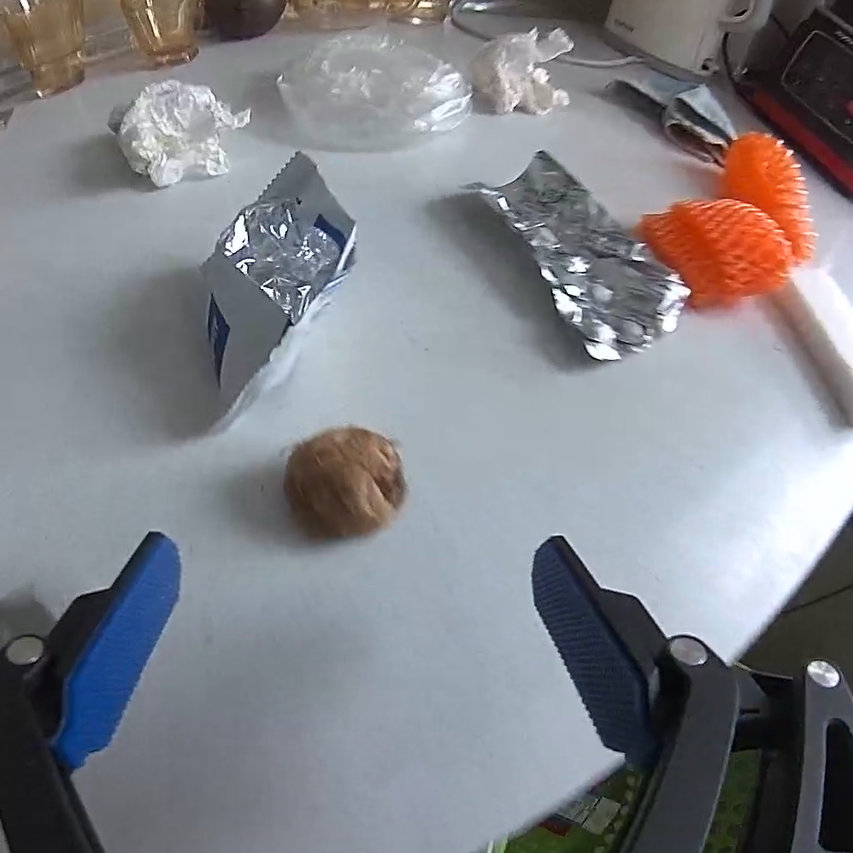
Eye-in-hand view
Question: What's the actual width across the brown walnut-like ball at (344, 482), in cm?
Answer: Around 3.5 centimetres

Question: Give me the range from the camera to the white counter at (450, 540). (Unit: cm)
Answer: Around 15.9 centimetres

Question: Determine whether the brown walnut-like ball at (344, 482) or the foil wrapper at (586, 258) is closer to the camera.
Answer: The brown walnut-like ball

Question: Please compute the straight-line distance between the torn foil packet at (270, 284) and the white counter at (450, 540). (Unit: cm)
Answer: Around 9.6 centimetres

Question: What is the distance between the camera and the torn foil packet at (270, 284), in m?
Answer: Around 0.155 metres

